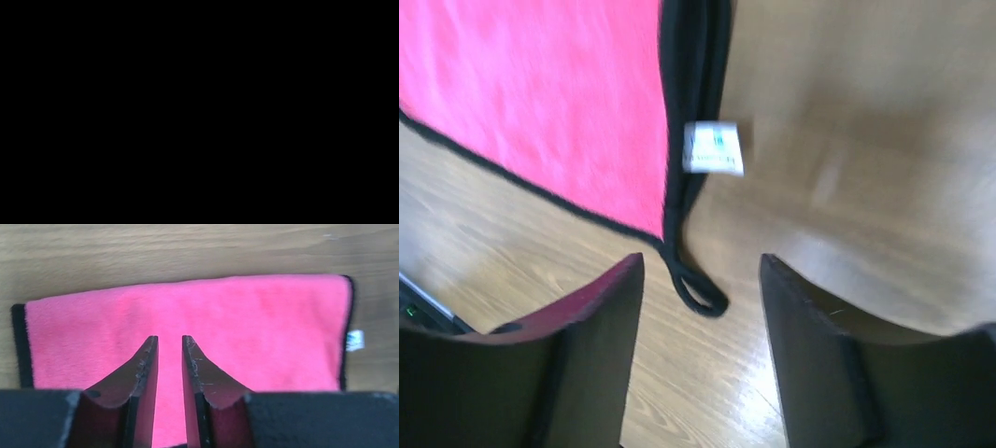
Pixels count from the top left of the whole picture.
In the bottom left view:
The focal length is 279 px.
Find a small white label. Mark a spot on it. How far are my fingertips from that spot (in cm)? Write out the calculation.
Where the fingertips would meet: pixel (168, 338), depth ≈ 14.9 cm
Small white label: pixel (354, 341), depth ≈ 29.6 cm
Ahead = object depth - fingertip depth = 29.6 - 14.9 = 14.7 cm
Right of the fingertips ≈ 19.9 cm
Down from the fingertips ≈ 2.1 cm
Total distance = √(ahead² + right² + down²) = √(14.7² + 19.9² + 2.1²) = 24.8 cm
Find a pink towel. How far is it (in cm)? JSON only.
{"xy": [227, 329], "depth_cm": 25.0}
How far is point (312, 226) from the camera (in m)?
0.286
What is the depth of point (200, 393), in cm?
7.3
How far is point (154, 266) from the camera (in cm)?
23.5
